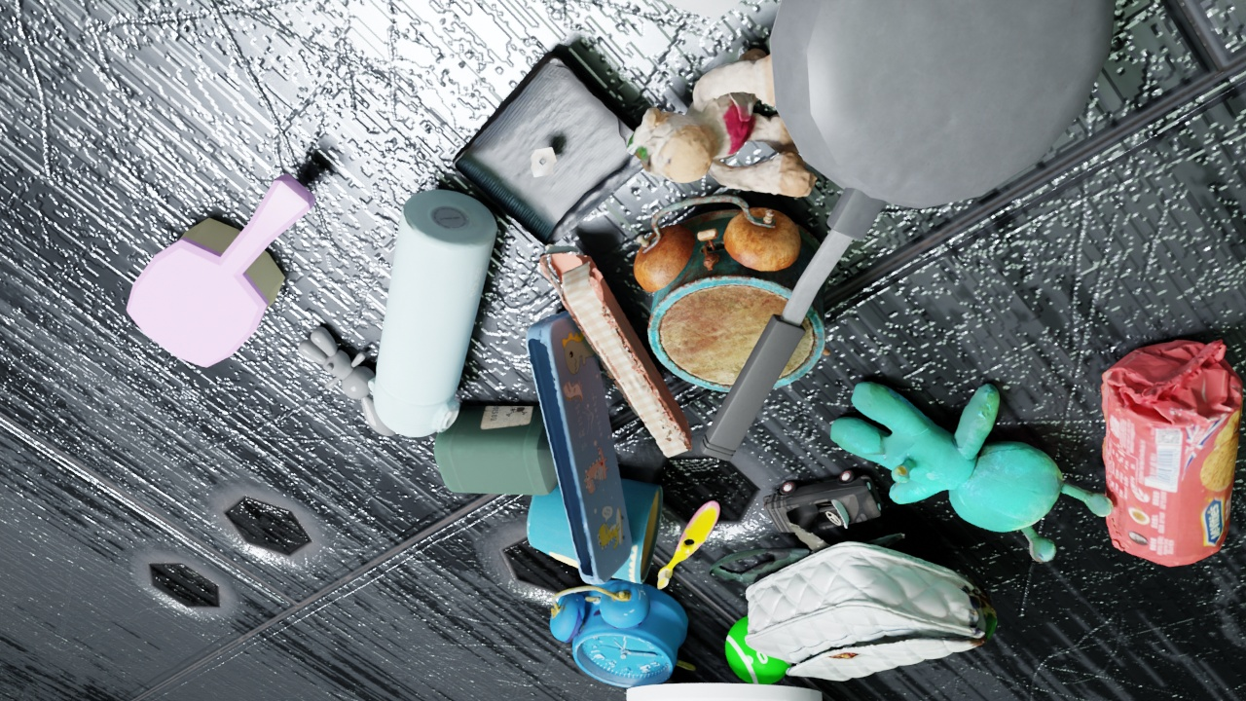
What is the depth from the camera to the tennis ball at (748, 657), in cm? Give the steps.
Edge pixels: (731, 626), (779, 680)
Real size across the line of sight ≈ 6.9 cm
Size in pixels = sqrt((779 - 731)^2 + (680 - 626)^2) = 72 px
Focal length ≈ 890 px
Depth = focal length * real size / size in pixels = 890 * 6.9 / 72 = 85.3 cm
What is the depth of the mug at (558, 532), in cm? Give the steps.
Edge pixels: (526, 531), (657, 531)
Real size across the line of sight ≈ 11.5 cm
Size in pixels = 657 - 526 = 131 px
Depth = focal length * real size / size in pixels = 890 * 11.5 / 131 = 78.1 cm
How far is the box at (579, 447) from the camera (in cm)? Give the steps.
Edge pixels: (553, 315), (610, 578)
Real size across the line of sight ≈ 20.3 cm
Size in pixels = sqrt((610 - 553)^2 + (578 - 315)^2) = 269 px
Depth = focal length * real size / size in pixels = 890 * 20.3 / 269 = 67.2 cm
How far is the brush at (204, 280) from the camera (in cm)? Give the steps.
Edge pixels: (154, 342), (307, 190)
Real size across the line of sight ≈ 16.4 cm
Size in pixels = sqrt((307 - 154)^2 + (342 - 190)^2) = 216 px
Depth = focal length * real size / size in pixels = 890 * 16.4 / 216 = 67.6 cm
